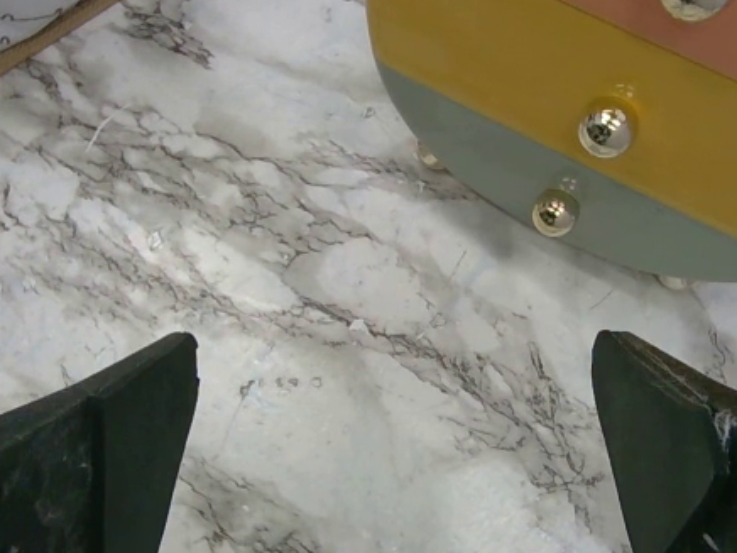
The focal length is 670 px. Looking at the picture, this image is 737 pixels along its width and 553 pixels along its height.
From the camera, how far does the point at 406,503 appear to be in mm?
330

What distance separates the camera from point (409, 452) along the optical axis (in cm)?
33.8

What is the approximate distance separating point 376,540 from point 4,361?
21.1 centimetres

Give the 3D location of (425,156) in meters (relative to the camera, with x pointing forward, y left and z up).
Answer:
(0.387, -0.034, 0.070)

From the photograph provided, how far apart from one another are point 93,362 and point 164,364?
247mm

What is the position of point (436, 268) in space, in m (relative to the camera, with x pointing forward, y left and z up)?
(0.371, -0.039, 0.005)

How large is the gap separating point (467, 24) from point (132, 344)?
234 mm

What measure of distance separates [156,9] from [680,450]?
42.9 centimetres

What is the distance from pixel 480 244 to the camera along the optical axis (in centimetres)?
37.5

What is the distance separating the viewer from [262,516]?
0.33 metres

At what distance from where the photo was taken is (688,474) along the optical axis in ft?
0.31

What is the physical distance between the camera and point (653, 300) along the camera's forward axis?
362mm

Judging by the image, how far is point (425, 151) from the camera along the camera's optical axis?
1.275 ft

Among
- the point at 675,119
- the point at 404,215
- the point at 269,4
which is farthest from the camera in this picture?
the point at 269,4

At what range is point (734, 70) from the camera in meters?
0.20

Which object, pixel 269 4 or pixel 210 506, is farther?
pixel 269 4

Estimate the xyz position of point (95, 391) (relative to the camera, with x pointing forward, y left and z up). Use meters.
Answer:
(0.110, 0.043, -0.018)

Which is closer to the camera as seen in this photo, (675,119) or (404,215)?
(675,119)

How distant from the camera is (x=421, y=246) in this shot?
37.6 centimetres

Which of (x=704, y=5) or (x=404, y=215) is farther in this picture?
(x=404, y=215)

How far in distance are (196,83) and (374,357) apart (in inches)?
7.94

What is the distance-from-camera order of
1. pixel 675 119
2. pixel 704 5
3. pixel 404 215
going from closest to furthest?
pixel 704 5, pixel 675 119, pixel 404 215

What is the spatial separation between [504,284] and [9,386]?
0.862ft
